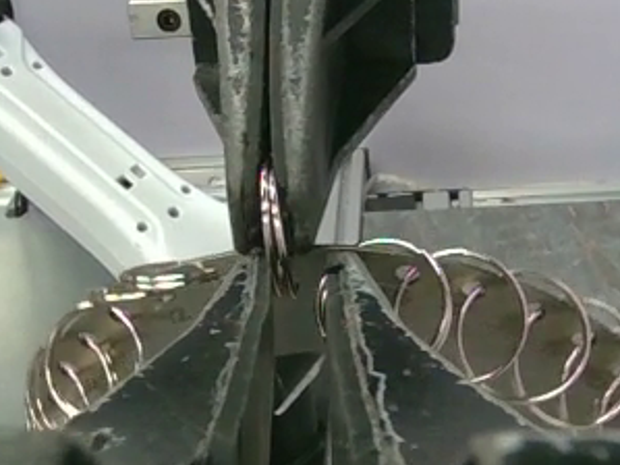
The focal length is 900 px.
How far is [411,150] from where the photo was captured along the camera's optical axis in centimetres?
78.0

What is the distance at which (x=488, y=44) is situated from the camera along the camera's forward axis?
70.9cm

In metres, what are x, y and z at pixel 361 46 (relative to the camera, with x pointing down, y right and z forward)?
(-0.041, 0.011, 0.194)

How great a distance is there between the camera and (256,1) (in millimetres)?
150

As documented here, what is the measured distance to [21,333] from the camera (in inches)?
25.64

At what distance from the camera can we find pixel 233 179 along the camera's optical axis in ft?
0.472

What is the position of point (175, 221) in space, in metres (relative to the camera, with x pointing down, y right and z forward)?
(-0.006, -0.068, 0.456)

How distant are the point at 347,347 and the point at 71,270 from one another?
62.7 cm

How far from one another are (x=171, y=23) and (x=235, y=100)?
0.082 metres

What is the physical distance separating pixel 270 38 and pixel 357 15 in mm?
32

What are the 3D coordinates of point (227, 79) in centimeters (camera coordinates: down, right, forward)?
(-2.5, -1.4, 14.8)

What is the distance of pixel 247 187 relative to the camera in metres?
0.143

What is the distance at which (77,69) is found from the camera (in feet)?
2.504

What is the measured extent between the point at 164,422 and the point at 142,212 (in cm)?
37.9

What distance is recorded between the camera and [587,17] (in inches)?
27.03

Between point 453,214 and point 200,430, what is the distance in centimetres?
63.6

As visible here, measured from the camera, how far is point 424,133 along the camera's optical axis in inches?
30.19

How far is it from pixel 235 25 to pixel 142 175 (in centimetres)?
32.5
